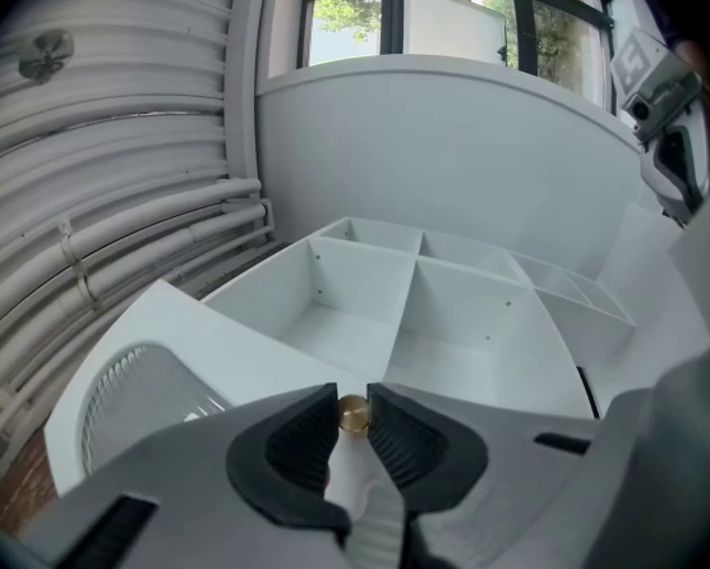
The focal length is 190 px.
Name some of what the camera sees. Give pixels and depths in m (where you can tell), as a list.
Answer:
- door (181, 345)
- small brass knob (354, 417): 0.099 m

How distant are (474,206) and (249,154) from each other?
4.533ft

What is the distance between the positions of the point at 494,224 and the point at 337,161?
0.895 metres

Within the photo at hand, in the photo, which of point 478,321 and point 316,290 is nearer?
point 478,321

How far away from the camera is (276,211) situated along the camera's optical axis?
1.295 m

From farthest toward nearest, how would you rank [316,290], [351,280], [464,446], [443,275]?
[316,290]
[351,280]
[443,275]
[464,446]

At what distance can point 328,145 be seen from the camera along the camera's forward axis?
0.953m

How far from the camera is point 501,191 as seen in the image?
0.748 meters

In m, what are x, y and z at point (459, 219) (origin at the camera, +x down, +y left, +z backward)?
(-0.336, -0.529, -0.893)

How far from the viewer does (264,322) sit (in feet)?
1.484

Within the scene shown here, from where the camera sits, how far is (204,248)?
86.3cm

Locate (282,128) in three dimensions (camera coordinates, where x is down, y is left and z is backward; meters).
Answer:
(-0.978, 0.444, -0.981)

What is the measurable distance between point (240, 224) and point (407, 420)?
1.163m

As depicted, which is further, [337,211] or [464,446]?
[337,211]

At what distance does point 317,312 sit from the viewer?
63.8 cm

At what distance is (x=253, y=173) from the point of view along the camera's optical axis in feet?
3.714

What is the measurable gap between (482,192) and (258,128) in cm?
141.4

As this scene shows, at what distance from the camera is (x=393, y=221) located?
40.69 inches
